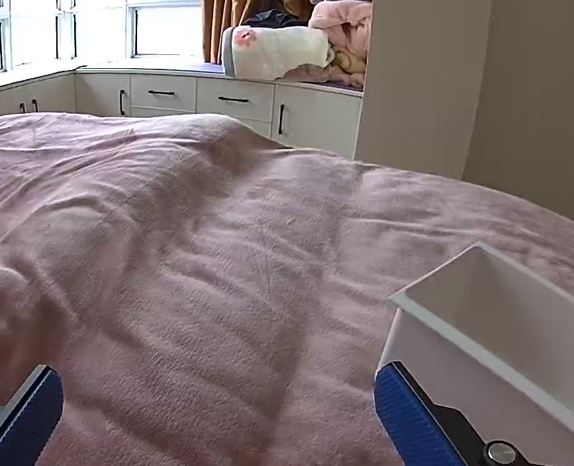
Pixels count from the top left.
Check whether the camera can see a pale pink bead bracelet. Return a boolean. False
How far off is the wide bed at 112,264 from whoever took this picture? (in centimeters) 37.5 centimetres
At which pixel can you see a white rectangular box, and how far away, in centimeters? 536,363, 35.9 centimetres
